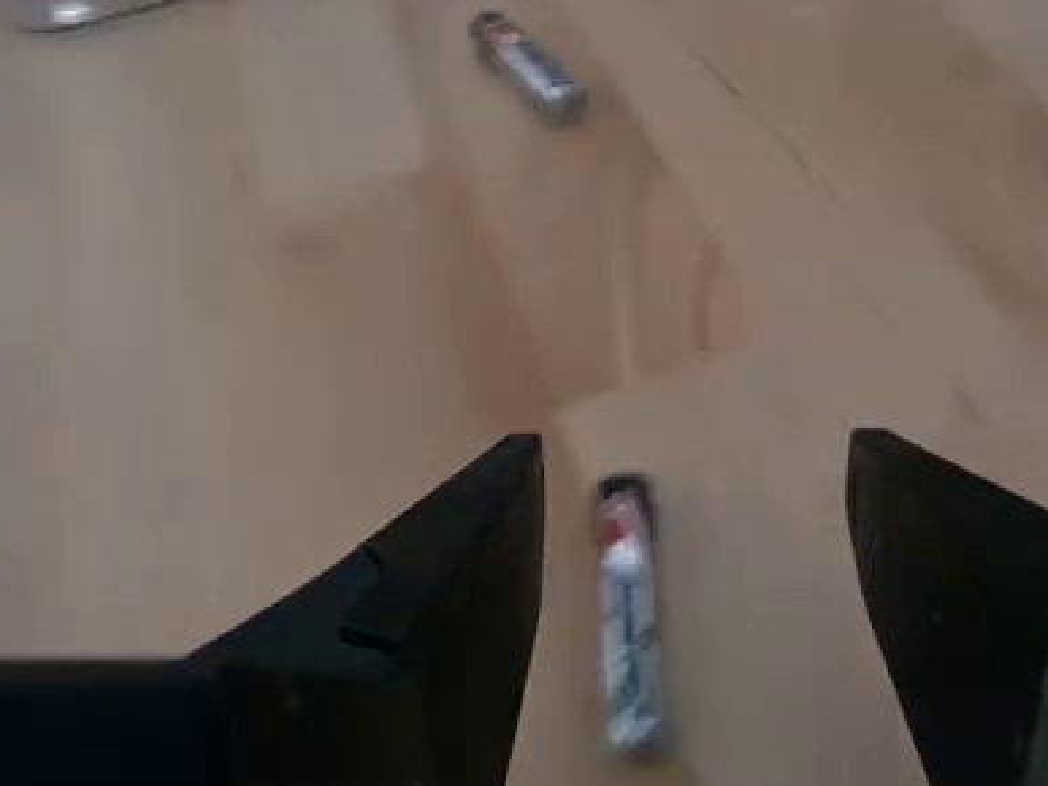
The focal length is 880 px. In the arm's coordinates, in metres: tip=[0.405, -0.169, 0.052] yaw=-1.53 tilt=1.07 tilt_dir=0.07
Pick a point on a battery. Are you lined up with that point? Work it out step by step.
Battery: pixel (624, 622)
Where the gripper would land if lowered straight down: (681, 622)
Offset right in the image ≈ -0.009 m
Offset up in the image ≈ -0.002 m
Image right, in the arm's axes = (cos(yaw), sin(yaw)) = (cos(-1.53), sin(-1.53)) = (0.041, -0.999)
Image up, in the arm's axes = (-sin(yaw), cos(yaw)) = (0.999, 0.041)
Move = offset right * image right + offset up * image up = -0.009 * (0.041, -0.999) + (-0.002) * (0.999, 0.041) = (-0.002, 0.009) m
Goal = tip + move = (0.405, -0.169) + (-0.002, 0.009) = (0.403, -0.160) m
Distance to move = sqrt((-0.002)^2 + 0.009^2) = 0.009 m
Lined up (within 0.02 m)? 0.009 < 0.02, so yes
